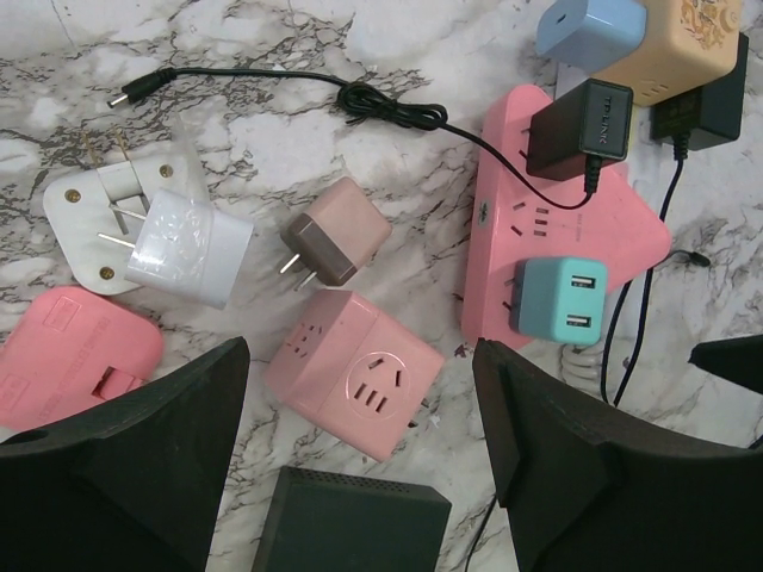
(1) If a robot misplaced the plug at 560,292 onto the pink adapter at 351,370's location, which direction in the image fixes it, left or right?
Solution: right
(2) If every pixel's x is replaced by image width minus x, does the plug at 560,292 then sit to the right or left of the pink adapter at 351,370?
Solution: left
